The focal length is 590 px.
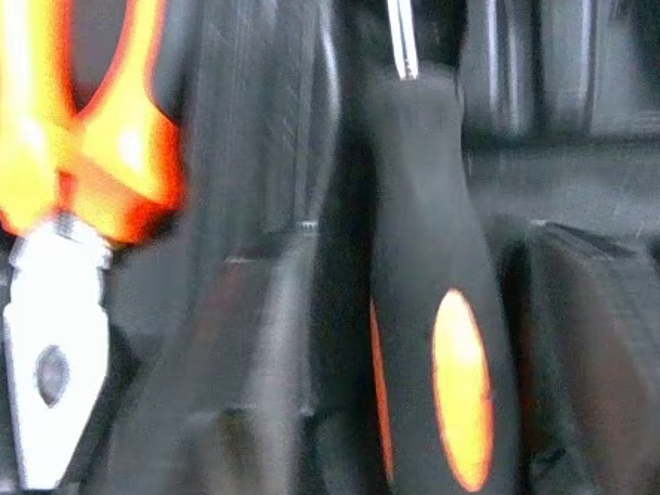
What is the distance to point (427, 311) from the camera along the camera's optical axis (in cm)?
8.6

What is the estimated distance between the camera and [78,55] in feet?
0.40

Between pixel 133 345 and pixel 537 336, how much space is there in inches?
2.73

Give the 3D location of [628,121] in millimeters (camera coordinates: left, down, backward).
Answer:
(-52, -22, -98)

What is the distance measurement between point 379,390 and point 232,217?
0.04 m

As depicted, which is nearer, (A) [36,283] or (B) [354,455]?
(B) [354,455]

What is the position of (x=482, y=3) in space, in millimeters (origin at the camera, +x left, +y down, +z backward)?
(-28, -45, -104)

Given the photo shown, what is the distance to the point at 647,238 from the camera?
0.10 m

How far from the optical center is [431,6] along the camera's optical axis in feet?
0.35

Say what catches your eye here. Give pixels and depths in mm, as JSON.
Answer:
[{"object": "orange-handled pliers", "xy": [64, 149], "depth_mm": 114}, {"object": "black-and-orange screwdriver", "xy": [437, 358], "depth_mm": 80}]

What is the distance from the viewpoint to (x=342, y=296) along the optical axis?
0.09 m

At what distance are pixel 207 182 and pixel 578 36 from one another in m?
0.07

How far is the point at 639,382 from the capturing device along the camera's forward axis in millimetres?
58

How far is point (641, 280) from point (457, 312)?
25mm

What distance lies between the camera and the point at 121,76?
114 millimetres

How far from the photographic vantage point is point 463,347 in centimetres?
8.0

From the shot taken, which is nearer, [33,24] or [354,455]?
[354,455]
